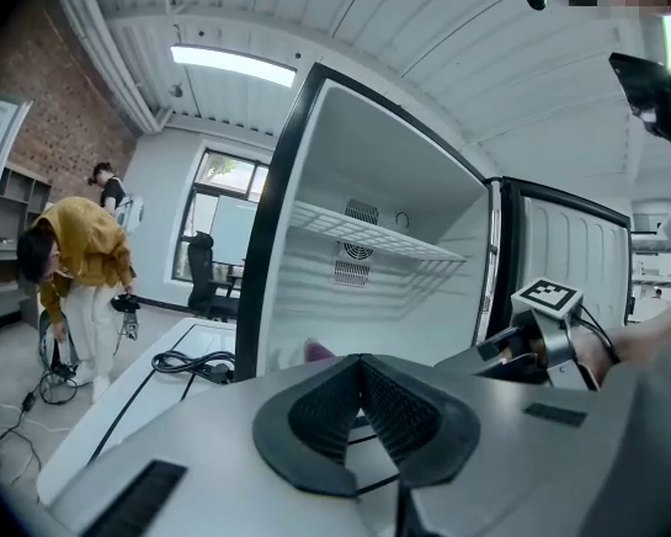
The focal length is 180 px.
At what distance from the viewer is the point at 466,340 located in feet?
1.017

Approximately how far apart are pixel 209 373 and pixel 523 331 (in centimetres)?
46.0

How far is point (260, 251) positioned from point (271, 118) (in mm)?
3005

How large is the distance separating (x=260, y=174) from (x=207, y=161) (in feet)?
3.082

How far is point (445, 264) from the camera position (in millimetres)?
386

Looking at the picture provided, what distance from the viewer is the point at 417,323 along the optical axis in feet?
1.424

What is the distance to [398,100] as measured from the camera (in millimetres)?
1405

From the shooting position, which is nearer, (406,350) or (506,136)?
(406,350)

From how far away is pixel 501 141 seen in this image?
1.456 meters

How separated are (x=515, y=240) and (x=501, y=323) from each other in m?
0.157

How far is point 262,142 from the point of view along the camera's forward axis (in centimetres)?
252.2

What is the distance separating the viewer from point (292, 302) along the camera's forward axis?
381 millimetres

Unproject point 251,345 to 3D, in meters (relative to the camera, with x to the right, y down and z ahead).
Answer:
(-0.079, 0.072, 0.162)

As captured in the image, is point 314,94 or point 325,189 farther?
point 325,189

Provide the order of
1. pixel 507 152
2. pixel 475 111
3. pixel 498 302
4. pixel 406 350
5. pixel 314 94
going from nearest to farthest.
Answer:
pixel 314 94 < pixel 498 302 < pixel 406 350 < pixel 475 111 < pixel 507 152

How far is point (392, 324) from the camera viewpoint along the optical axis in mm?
477

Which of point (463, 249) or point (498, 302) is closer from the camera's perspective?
point (498, 302)

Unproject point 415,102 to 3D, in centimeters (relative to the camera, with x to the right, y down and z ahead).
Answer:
(73.2, -160.6, 132.0)

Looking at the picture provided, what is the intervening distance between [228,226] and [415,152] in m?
2.713

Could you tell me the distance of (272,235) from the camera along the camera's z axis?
0.538 ft

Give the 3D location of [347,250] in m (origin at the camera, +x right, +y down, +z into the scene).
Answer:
(0.027, -0.040, 0.409)

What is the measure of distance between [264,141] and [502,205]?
3286mm

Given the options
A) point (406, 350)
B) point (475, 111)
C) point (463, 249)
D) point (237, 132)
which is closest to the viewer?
point (463, 249)
